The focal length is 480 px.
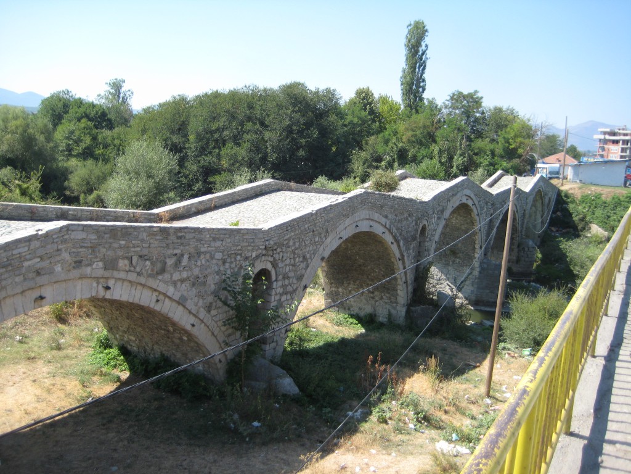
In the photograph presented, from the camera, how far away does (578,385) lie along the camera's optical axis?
3535 millimetres

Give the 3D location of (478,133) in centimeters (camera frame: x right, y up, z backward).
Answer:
(1318, 835, -3859)

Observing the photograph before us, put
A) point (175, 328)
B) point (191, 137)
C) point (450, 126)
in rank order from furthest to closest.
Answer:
1. point (450, 126)
2. point (191, 137)
3. point (175, 328)

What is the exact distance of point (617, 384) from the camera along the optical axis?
11.7 feet

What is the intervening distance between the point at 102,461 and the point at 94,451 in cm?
34

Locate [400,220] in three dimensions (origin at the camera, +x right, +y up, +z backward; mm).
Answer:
(2688, 518, -15141)

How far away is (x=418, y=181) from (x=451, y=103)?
2074 centimetres

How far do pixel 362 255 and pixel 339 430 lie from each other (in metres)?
7.29

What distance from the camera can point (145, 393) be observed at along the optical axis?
29.1 feet

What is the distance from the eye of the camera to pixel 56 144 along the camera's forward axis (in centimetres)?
2822

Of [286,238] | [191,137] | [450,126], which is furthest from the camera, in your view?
[450,126]

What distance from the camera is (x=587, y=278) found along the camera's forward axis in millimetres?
3619

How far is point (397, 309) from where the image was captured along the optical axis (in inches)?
635

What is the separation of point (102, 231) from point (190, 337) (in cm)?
271

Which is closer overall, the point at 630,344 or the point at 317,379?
the point at 630,344

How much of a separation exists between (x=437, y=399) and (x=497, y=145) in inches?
1190

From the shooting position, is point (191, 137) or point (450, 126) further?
point (450, 126)

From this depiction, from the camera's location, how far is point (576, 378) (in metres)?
3.39

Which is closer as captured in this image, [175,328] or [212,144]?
[175,328]

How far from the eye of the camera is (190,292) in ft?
26.5

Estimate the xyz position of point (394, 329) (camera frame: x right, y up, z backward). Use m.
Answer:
(2.61, -3.04, -15.74)

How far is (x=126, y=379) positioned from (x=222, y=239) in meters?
3.50

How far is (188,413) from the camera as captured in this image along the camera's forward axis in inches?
329
